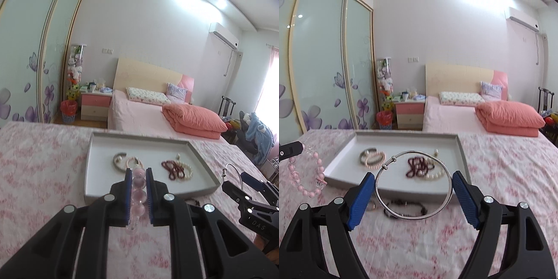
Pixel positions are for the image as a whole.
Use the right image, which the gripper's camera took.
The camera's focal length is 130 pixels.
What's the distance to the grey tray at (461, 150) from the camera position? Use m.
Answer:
It's roughly 0.311 m from the lens.
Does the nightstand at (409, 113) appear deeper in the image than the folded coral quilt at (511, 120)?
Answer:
Yes.
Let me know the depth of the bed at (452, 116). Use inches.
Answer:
About 54.9 in from the camera.
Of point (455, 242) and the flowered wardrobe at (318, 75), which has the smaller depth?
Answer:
That would be point (455, 242).
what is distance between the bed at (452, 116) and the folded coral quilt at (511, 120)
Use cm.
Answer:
~63.3 cm
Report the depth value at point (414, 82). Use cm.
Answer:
I'd estimate 207.4 cm.
